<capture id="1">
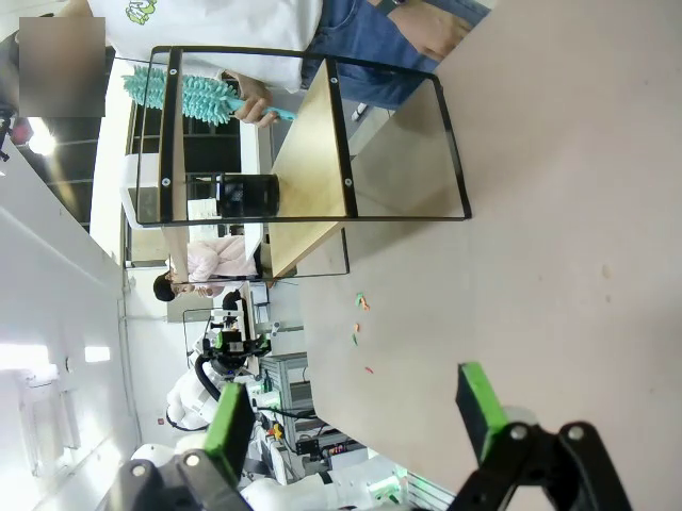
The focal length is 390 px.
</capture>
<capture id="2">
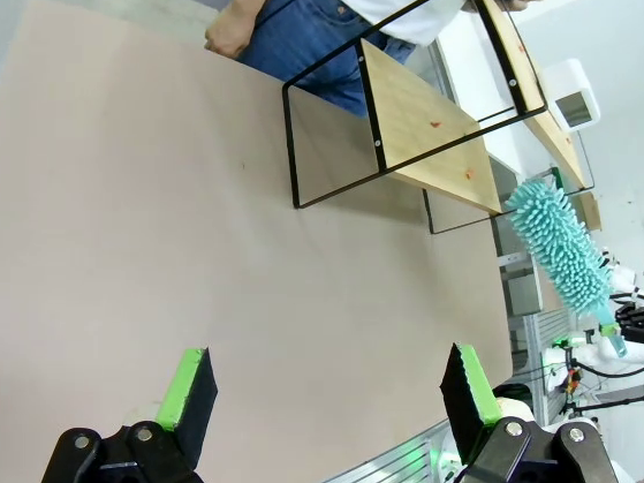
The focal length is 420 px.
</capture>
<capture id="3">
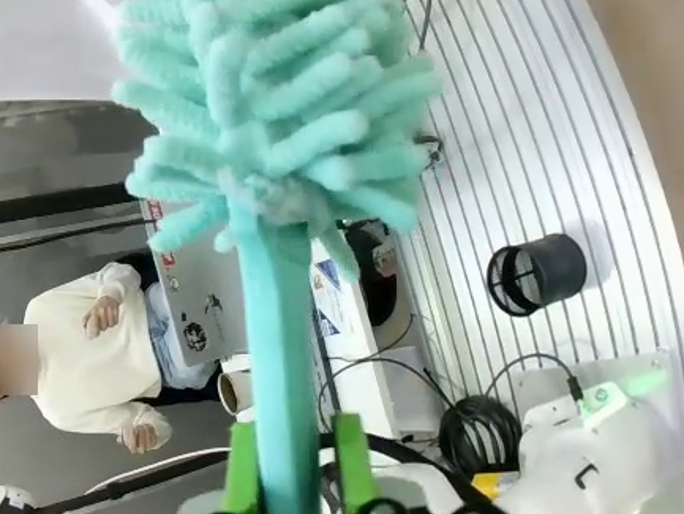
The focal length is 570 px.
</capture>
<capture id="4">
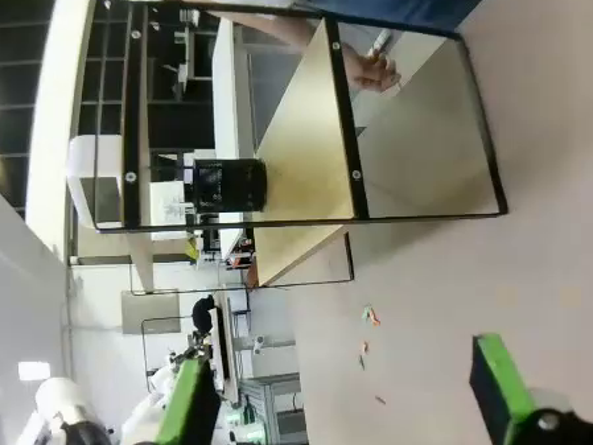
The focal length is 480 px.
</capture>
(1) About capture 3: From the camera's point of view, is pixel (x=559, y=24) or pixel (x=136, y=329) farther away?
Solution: pixel (x=136, y=329)
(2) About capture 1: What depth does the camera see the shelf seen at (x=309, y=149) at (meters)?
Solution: 0.48 metres
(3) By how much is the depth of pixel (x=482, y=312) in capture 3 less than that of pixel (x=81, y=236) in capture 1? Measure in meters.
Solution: 2.98 metres
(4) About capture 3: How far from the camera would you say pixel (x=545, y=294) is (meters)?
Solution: 0.62 metres
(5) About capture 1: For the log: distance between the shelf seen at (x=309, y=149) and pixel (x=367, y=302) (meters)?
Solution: 0.35 metres
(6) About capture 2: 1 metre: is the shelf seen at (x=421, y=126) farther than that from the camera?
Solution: no
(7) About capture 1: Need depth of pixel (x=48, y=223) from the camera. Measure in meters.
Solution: 2.78 metres
